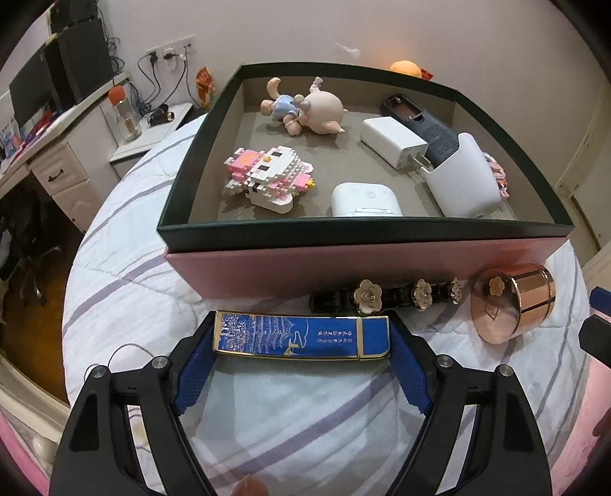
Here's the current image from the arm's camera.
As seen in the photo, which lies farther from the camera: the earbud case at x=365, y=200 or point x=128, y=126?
Point x=128, y=126.
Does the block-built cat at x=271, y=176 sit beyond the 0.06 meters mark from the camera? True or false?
True
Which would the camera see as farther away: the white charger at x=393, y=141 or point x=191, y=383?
The white charger at x=393, y=141 is further.
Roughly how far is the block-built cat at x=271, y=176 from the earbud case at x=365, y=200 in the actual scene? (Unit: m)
About 0.055 meters.
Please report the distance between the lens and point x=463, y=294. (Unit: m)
Point x=463, y=294 sits about 0.122 meters away.
